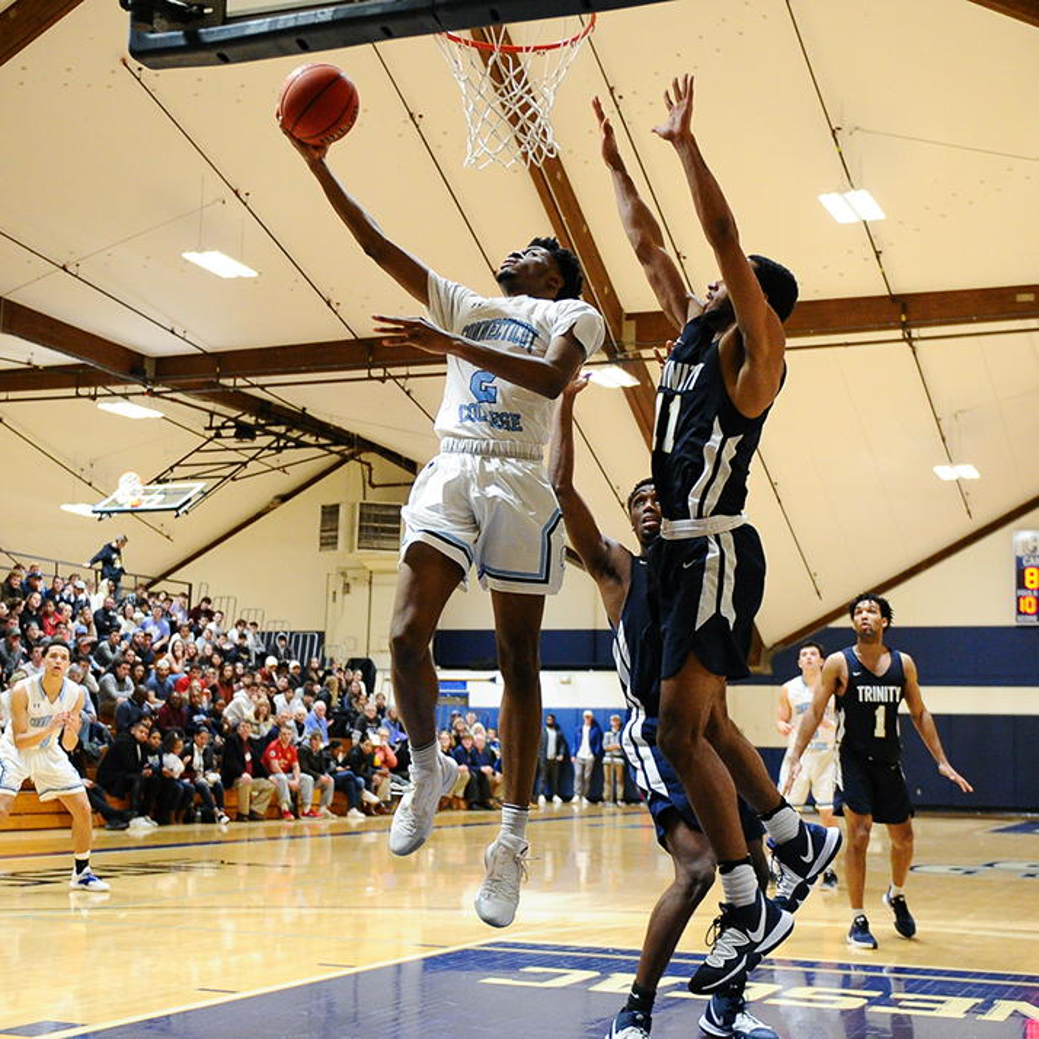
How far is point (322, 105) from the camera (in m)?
4.137
